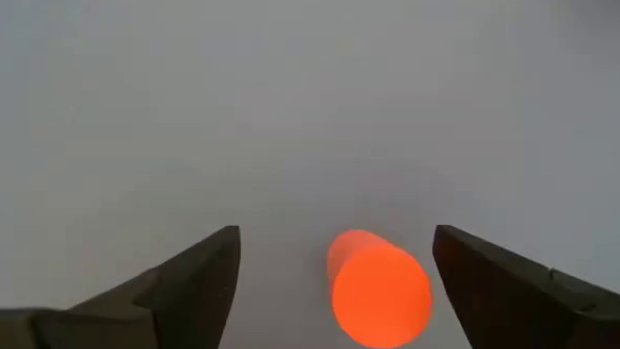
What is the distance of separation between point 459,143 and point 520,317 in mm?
102

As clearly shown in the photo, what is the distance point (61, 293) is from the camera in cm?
15.3

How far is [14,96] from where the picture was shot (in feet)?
0.54

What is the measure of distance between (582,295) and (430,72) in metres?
0.12

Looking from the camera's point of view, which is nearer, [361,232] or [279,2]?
[361,232]

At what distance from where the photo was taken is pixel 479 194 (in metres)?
0.15

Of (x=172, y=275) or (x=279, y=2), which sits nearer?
(x=172, y=275)

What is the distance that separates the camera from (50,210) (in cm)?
15.7

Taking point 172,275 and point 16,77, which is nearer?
point 172,275

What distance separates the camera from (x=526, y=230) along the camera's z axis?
0.15 m

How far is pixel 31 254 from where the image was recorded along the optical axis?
15.5 cm

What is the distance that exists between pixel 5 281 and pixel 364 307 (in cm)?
16.9

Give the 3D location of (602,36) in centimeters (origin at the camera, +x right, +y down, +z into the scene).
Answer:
(13.7, -6.5, 16.2)

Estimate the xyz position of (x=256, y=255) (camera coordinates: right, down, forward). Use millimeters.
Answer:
(-24, 36, 154)

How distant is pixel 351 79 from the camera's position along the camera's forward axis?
162 mm

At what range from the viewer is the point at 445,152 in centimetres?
15.8

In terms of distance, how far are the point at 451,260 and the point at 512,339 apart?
0.03 metres

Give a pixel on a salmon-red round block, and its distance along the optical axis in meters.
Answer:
[380,290], 0.090 meters
